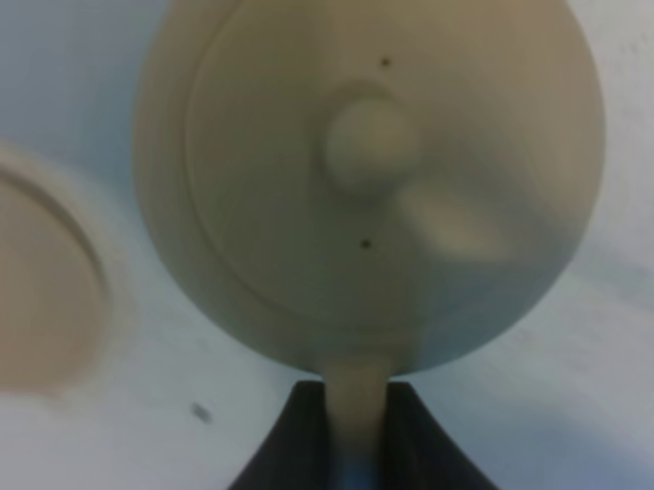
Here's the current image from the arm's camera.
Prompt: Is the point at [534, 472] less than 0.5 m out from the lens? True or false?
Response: True.

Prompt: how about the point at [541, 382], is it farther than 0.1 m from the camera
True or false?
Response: True.

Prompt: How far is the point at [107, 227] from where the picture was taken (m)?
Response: 0.240 m.

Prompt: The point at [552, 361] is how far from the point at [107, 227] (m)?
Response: 0.172 m.

